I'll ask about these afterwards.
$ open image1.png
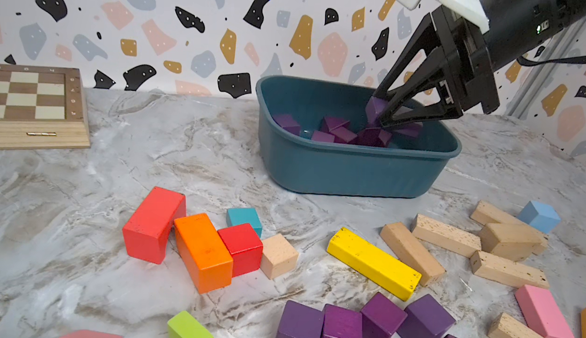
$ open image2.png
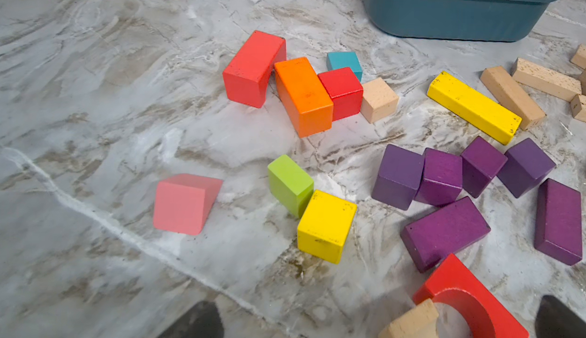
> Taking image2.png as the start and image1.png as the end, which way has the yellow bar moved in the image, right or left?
Left.
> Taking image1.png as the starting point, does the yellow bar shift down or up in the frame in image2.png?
Up.
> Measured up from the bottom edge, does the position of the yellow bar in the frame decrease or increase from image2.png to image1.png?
Decrease.
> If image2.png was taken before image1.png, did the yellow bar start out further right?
Yes.
